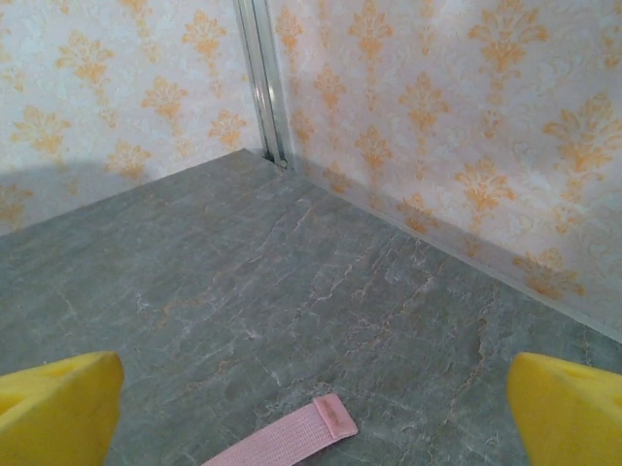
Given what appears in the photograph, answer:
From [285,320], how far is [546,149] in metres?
0.233

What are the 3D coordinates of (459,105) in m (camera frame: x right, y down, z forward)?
(0.125, -0.108, 0.327)

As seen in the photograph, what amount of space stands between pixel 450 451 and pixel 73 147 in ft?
1.609

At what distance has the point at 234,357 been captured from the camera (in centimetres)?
25.3

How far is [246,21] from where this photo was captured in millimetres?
498

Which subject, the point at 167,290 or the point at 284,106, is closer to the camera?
the point at 167,290

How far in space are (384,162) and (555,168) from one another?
0.186m

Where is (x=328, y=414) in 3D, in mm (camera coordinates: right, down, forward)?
(7, 101, 207)

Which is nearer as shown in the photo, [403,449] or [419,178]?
[403,449]

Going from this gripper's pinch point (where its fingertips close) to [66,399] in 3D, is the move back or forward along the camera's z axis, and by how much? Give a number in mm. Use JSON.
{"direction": "back", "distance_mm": 19}

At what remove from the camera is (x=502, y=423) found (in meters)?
0.199

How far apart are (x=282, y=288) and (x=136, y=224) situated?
213 mm

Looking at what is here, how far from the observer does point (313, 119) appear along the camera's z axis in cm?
51.6

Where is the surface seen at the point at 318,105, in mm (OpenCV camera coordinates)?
(4, -162, 494)

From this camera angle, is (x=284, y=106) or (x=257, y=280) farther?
(x=284, y=106)

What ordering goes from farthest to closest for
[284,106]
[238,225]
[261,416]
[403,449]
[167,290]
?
[284,106], [238,225], [167,290], [261,416], [403,449]

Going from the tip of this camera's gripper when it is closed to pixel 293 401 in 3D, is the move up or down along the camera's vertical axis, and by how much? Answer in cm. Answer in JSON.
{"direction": "down", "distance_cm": 6.6}

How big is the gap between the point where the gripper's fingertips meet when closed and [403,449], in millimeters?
135

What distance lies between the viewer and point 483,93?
30.4 cm

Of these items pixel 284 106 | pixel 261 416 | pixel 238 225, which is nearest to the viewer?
pixel 261 416

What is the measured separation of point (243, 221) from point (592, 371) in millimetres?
350

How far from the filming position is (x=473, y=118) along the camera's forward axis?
321 millimetres

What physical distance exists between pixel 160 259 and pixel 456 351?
0.268 metres

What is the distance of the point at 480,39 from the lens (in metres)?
0.287

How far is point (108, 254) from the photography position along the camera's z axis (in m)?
0.375

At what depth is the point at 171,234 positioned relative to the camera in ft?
1.294

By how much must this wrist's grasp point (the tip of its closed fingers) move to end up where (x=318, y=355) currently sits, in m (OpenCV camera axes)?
(0.002, 0.047, 0.155)
